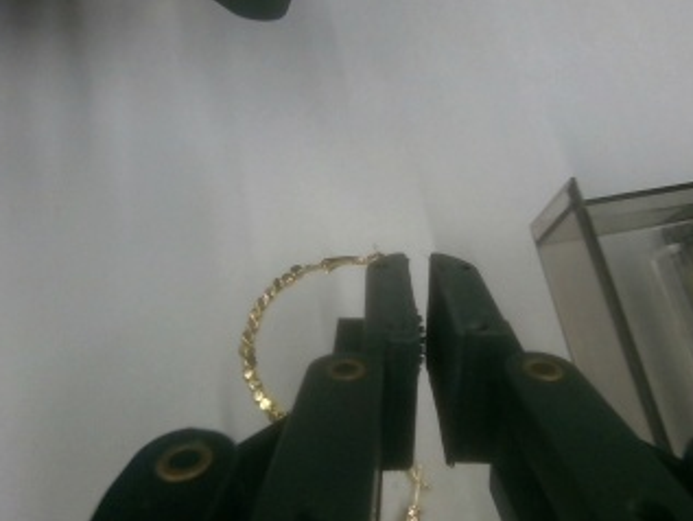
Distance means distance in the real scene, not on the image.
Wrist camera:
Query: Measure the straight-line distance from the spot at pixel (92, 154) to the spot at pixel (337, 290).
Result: Roughly 10.0 cm
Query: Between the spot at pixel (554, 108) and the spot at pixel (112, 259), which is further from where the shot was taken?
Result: The spot at pixel (554, 108)
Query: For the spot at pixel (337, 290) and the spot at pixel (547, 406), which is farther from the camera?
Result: The spot at pixel (337, 290)
